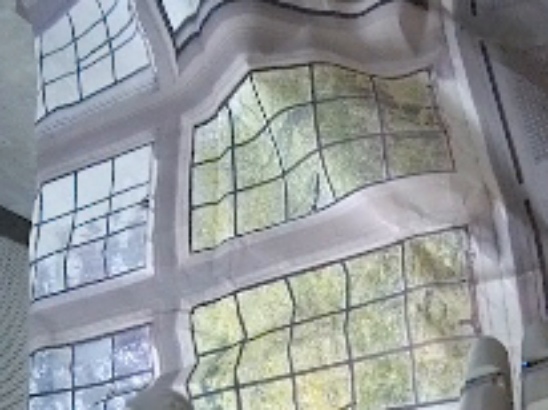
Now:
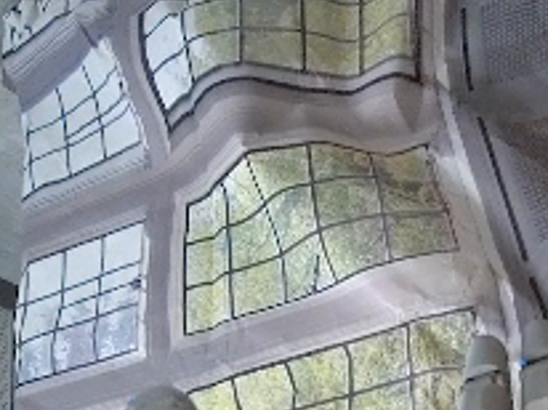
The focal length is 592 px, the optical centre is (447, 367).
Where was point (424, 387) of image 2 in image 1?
[417, 301]
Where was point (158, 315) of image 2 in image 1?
[165, 234]
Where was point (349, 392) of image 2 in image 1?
[346, 307]
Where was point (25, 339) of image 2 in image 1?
[39, 257]
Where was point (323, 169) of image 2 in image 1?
[325, 89]
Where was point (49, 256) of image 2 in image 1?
[62, 177]
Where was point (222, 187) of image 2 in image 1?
[227, 109]
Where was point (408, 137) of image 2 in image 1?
[411, 61]
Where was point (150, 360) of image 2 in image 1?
[157, 277]
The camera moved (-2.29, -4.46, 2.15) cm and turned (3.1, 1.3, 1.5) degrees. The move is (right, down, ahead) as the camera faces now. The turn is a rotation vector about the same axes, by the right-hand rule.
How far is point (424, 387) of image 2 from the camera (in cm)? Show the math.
In image 1: (417, 301)
Lens distortion: small, but non-square pixels can throw off triangulation
Depth ~ 56.8 cm
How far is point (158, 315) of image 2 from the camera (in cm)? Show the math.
In image 1: (165, 234)
Lens distortion: small, but non-square pixels can throw off triangulation
Depth ~ 70.5 cm
